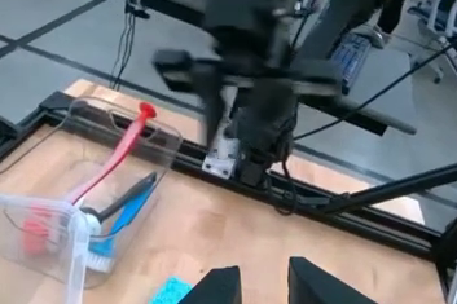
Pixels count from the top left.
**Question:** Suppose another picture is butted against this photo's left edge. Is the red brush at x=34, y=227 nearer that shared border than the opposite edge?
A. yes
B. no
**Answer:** A.

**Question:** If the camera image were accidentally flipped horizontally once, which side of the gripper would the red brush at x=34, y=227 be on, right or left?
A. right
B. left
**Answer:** A.

